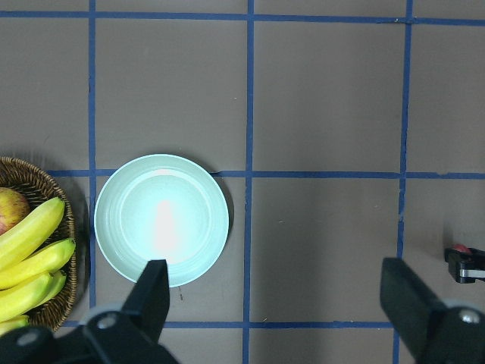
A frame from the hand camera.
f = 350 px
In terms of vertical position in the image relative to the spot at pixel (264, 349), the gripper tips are further up.
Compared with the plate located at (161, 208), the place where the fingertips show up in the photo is lower.
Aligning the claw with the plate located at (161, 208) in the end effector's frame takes 15cm to the left and 8cm down.
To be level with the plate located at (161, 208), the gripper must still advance 36cm.
